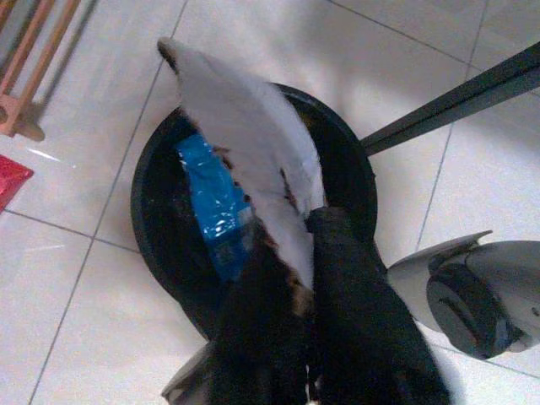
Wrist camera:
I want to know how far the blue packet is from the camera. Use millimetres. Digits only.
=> 459
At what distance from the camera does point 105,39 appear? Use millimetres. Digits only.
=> 528
